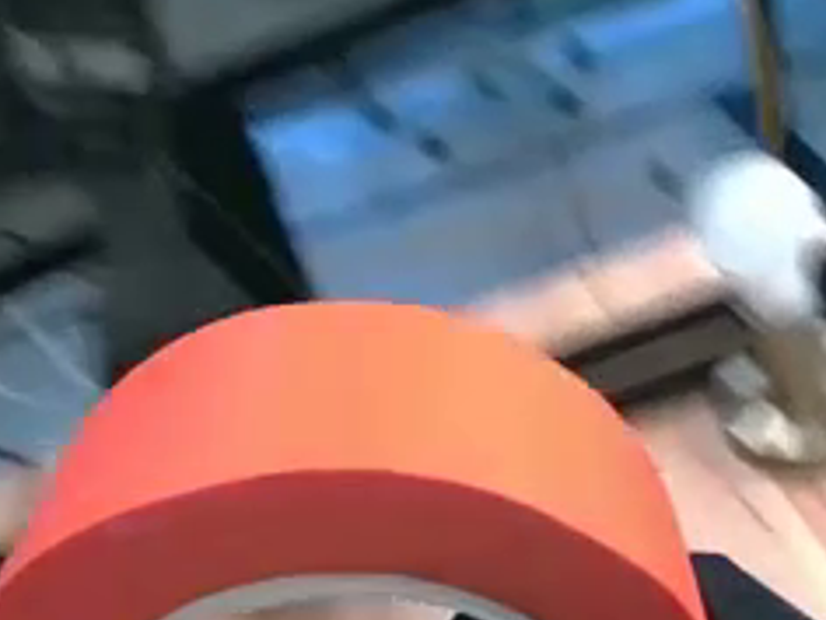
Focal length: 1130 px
(1) The orange tape roll is the destination. Which way should the white bulb be pushed: left or right?
[A] right
[B] left
Solution: [B]
(2) From the orange tape roll, which vertical direction in the image leads to the white bulb? Select up or down.
[A] up
[B] down
Solution: [A]
(3) Judging by depth from the camera, is the orange tape roll farther or closer than the white bulb?
[A] closer
[B] farther
Solution: [A]
